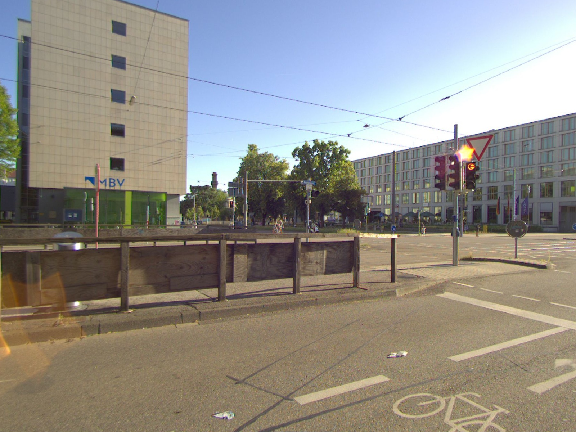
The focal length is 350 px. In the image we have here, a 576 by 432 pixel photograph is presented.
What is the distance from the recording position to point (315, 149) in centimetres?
6836

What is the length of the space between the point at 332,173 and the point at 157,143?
112 feet

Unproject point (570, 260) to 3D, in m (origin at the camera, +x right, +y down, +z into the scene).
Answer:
(10.24, 1.56, 12.63)

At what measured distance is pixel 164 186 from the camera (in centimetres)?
3833

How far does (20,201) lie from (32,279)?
48.8 metres

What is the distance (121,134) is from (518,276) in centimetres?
3685

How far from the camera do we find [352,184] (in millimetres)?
59318

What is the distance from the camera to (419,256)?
45.9 ft

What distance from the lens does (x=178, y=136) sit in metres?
39.0

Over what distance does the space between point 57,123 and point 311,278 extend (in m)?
35.1

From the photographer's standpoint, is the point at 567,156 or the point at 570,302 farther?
the point at 567,156

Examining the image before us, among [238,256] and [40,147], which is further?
[40,147]

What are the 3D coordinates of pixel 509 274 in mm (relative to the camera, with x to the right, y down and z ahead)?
(5935, 1516, 9361)

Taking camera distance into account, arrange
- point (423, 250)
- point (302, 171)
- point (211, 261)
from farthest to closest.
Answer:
point (302, 171) → point (423, 250) → point (211, 261)

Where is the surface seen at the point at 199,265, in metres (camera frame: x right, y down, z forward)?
(-1.40, 0.76, 5.65)

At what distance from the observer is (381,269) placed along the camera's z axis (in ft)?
32.1

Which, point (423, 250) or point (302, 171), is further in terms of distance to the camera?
point (302, 171)

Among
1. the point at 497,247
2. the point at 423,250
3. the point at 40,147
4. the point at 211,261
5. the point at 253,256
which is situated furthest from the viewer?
the point at 40,147

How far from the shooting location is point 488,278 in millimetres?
8808

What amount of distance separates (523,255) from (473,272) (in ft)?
22.1

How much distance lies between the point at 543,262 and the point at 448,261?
9.82ft

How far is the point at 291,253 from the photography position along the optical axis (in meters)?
6.52

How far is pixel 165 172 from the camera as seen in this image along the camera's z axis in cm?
3837
